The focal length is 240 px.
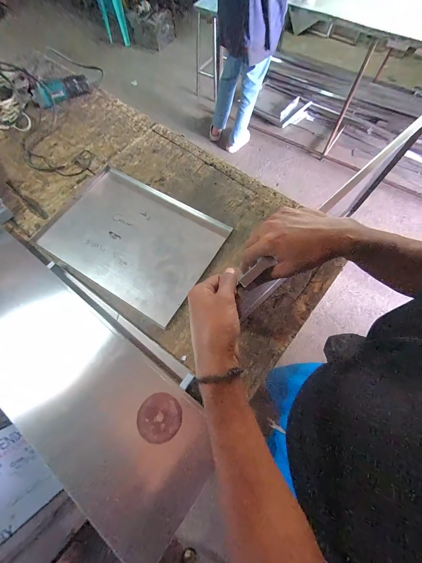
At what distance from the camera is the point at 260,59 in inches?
53.02

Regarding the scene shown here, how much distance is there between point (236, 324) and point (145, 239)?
20.94 inches

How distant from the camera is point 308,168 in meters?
1.88

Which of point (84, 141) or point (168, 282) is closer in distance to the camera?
point (168, 282)

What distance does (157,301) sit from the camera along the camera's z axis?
25.04 inches

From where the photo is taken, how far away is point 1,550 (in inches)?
31.40

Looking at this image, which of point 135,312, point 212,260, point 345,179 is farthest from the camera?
point 345,179

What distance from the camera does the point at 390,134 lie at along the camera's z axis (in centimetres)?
190.2

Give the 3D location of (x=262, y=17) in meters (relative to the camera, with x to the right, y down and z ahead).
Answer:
(0.268, -1.380, 1.237)

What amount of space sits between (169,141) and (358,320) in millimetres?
1389

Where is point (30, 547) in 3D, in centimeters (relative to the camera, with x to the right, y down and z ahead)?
(-64.4, 94.7, 84.2)

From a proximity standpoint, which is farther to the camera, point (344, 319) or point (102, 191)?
point (344, 319)

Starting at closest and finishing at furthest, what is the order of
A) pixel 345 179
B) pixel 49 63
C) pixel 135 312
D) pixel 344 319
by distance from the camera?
1. pixel 135 312
2. pixel 49 63
3. pixel 344 319
4. pixel 345 179

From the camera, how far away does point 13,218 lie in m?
0.75

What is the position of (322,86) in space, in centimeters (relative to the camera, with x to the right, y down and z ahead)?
(101.0, -176.3, 213.2)

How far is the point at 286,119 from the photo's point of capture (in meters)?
2.12

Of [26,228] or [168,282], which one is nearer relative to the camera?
[168,282]

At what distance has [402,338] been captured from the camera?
16.83 inches

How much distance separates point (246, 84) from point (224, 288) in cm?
179.0

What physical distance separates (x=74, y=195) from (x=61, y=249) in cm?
20.4

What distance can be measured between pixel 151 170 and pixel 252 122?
5.637ft

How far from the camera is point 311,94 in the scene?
82.90 inches

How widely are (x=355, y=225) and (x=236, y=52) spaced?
1.68 m
